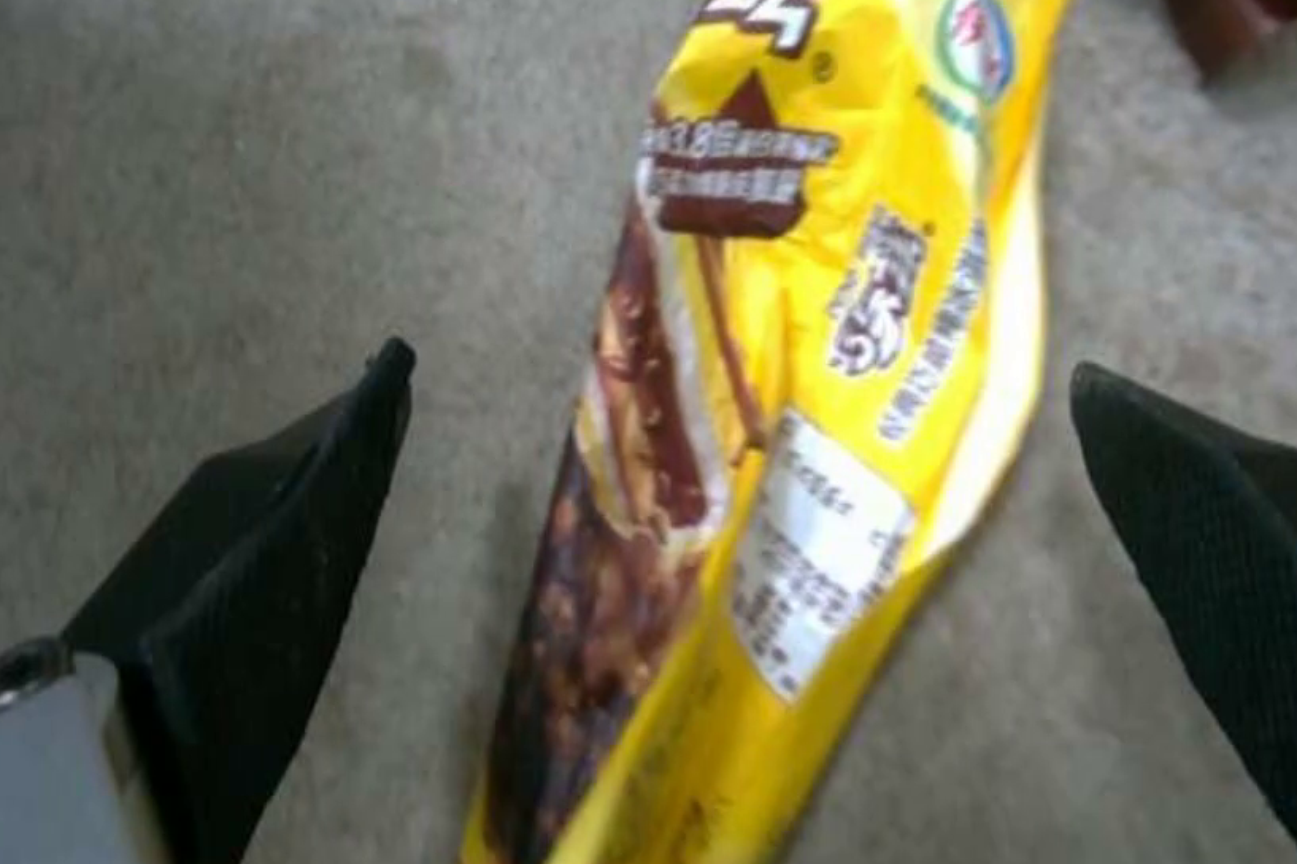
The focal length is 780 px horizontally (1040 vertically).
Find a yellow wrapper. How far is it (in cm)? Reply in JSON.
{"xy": [810, 388], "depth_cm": 13.2}
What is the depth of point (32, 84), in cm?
19.6
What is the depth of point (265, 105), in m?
0.190
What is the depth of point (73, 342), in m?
0.172
